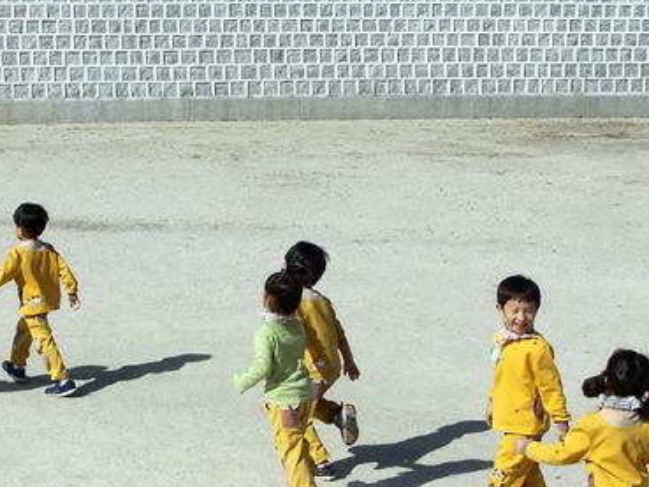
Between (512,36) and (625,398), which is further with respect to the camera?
(512,36)

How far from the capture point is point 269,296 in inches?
314

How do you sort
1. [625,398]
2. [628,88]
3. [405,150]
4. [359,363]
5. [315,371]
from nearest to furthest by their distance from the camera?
[625,398] < [315,371] < [359,363] < [405,150] < [628,88]

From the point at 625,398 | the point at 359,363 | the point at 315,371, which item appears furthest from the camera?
the point at 359,363

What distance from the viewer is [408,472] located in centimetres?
873

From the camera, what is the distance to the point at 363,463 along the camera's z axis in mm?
8910

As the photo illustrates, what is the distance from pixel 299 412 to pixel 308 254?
889 millimetres

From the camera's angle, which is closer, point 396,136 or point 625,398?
point 625,398

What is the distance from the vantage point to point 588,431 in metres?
6.61

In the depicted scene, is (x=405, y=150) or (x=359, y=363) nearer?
(x=359, y=363)

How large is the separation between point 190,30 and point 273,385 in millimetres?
13954

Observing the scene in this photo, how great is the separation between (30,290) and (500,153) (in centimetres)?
1015

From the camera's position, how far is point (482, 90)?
22395 millimetres

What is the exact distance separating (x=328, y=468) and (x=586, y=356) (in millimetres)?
2874

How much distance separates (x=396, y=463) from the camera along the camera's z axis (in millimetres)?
8896

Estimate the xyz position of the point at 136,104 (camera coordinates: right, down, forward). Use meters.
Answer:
(-2.41, -1.78, 21.29)

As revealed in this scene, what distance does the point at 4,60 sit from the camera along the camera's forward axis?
20.8m

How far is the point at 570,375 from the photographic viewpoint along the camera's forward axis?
34.4ft

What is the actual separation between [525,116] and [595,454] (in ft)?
53.3

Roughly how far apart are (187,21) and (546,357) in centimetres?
1459

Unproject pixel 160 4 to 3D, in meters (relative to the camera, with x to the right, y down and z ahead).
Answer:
(-2.10, -3.06, 21.36)

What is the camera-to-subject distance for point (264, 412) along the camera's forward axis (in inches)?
378

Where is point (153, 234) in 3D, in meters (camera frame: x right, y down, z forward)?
(-1.51, -0.08, 14.71)
